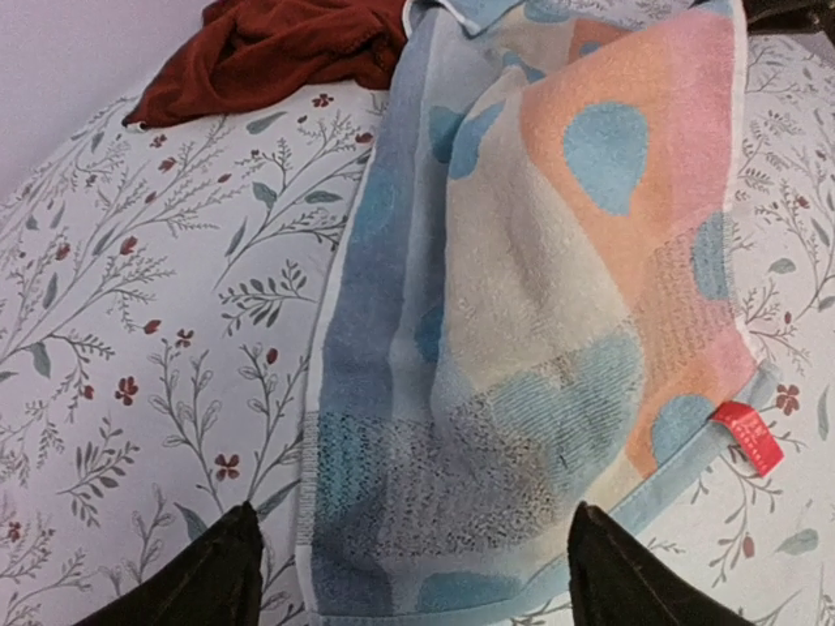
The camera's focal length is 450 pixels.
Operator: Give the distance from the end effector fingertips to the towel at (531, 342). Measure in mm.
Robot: 77 mm
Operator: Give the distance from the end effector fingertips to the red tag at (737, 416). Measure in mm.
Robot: 157 mm
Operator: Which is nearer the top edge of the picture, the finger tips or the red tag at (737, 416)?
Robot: the red tag at (737, 416)
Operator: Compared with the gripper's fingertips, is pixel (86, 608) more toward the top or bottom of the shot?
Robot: bottom
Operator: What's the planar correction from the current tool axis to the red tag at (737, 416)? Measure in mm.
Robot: 143 mm to the right, then 25 mm down
